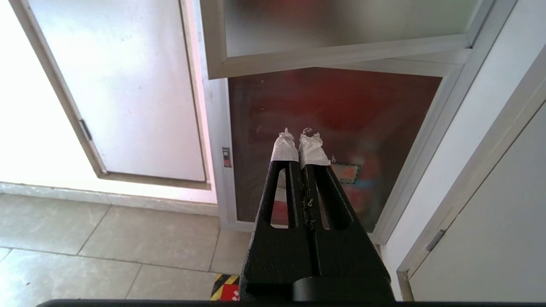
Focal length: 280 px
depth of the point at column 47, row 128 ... 115.3 centimetres.
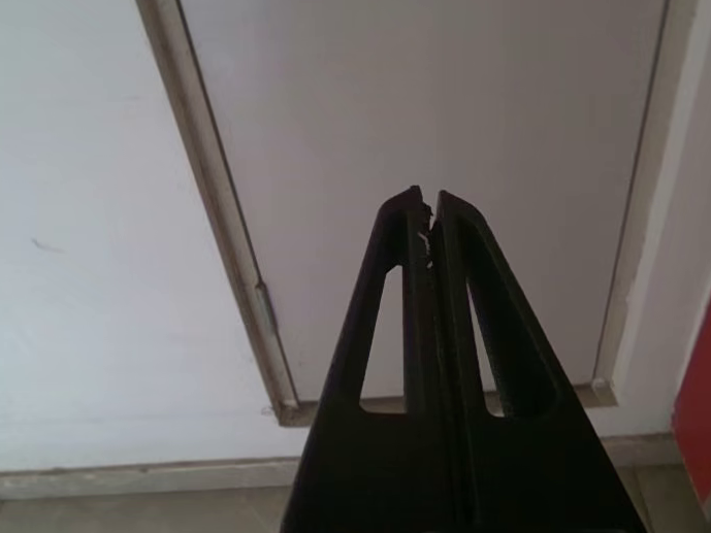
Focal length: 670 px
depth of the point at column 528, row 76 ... 73.7 centimetres.
